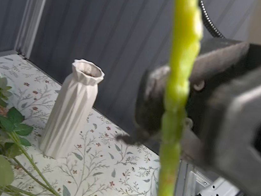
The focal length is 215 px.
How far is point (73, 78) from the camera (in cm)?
46.6
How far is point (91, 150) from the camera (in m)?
0.64
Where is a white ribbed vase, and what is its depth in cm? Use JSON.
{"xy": [71, 112], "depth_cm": 49.0}
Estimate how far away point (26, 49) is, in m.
0.83
